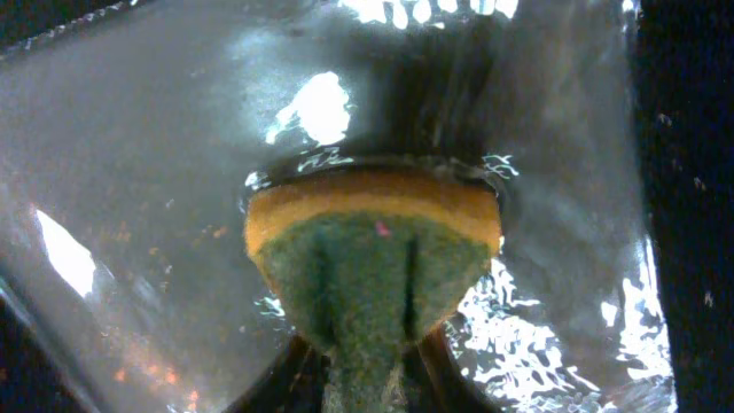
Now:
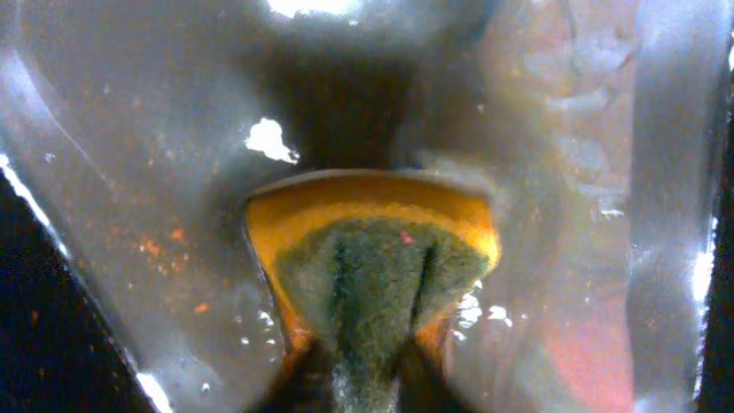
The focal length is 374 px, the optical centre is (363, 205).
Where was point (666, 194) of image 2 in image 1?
[598, 267]
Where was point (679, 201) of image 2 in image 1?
[614, 273]
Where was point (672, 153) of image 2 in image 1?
[597, 225]
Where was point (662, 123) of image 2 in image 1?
[580, 196]
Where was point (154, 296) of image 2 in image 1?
[109, 351]
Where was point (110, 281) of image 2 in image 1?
[73, 337]
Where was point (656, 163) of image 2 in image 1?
[580, 236]
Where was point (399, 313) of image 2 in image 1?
moved
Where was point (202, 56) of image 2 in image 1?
[119, 154]
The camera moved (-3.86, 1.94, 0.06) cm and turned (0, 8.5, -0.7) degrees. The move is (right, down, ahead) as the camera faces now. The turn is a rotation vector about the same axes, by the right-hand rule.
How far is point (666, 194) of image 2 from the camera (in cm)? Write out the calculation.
Same point in image 1: (598, 267)
Lens distortion: small
Without the rotation = (598, 267) rotated by (0, -8.5, 0.7) degrees = (526, 265)
Disparity in x = 526 - 666 = -140 px
Pixels from centre = 526 - 363 = 163 px
Depth = (focal length · move right - pixels from centre · move ahead) / disparity = (374 · (-3.86) - 163 · 0.06) / (-140) = (-1443.64 - 9.78) / (-140) = -1453.42 / (-140) = 10.4 cm
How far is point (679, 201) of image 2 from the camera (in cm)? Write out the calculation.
Same point in image 1: (614, 273)
Lens distortion: small
Without the rotation = (614, 273) rotated by (0, -8.5, 0.7) degrees = (540, 270)
Disparity in x = 540 - 679 = -139 px
Pixels from centre = 540 - 363 = 177 px
Depth = (focal length · move right - pixels from centre · move ahead) / disparity = (374 · (-3.86) - 177 · 0.06) / (-139) = (-1443.64 - 10.62) / (-139) = -1454.26 / (-139) = 10.5 cm
